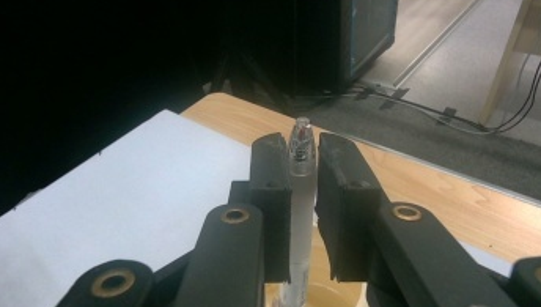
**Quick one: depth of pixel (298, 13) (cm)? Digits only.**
152.2

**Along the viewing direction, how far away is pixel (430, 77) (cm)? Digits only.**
184.7

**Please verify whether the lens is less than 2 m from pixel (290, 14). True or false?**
true

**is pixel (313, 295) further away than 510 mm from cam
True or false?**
false

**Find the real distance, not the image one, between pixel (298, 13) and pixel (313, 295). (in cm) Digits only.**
143.5

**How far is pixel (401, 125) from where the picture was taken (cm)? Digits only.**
157.3

